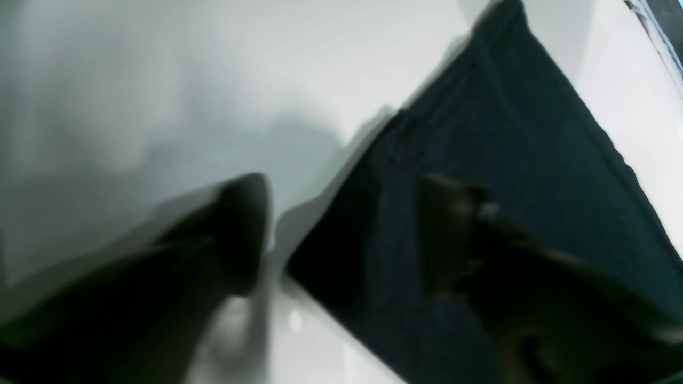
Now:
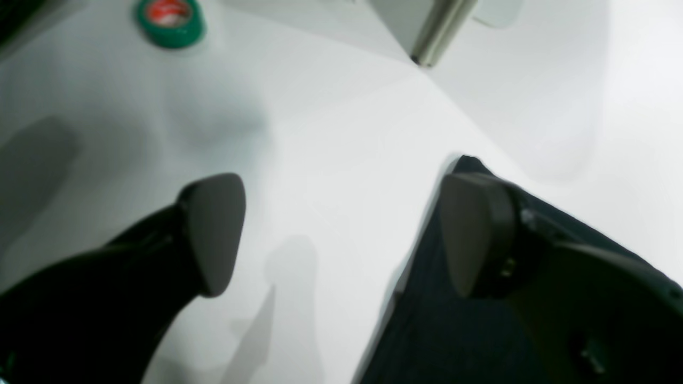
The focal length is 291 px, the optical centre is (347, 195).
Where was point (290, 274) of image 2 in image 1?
[231, 45]
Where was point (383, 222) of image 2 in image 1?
[386, 60]
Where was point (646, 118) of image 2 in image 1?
[633, 119]
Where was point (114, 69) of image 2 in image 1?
out of view
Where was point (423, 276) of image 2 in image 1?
[420, 143]
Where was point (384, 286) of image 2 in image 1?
[369, 130]
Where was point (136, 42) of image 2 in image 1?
out of view
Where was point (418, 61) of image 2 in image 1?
out of view
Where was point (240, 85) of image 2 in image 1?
out of view
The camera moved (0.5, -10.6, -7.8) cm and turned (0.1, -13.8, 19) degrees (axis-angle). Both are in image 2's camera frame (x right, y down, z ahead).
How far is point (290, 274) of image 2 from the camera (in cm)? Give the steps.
Match in image 1: (231, 45)
Lens distortion: small
With the camera's turn undone = (231, 45) rotated by (-0.1, 13.8, -19) degrees = (267, 89)
Disparity in y = 89 − 274 = -185 px
Pixels from centre = 89 − 195 = -106 px
Depth = (focal length × move down − pixels from centre × move ahead) ÷ disparity = (291 × (-10.6) − (-106) × (-7.8)) ÷ (-185) = (-3084.6 − 826.8) ÷ (-185) = -3911.4 ÷ (-185) = 21.1 cm
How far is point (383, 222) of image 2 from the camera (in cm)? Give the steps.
Match in image 1: (386, 60)
Lens distortion: small
With the camera's turn undone = (386, 60) rotated by (-0.1, 13.8, -19) degrees = (410, 37)
Disparity in y = 37 − 222 = -185 px
Pixels from centre = 37 − 195 = -158 px
Depth = (focal length × move down − pixels from centre × move ahead) ÷ disparity = (291 × (-10.6) − (-158) × (-7.8)) ÷ (-185) = (-3084.6 − 1232.4) ÷ (-185) = -4317 ÷ (-185) = 23.3 cm
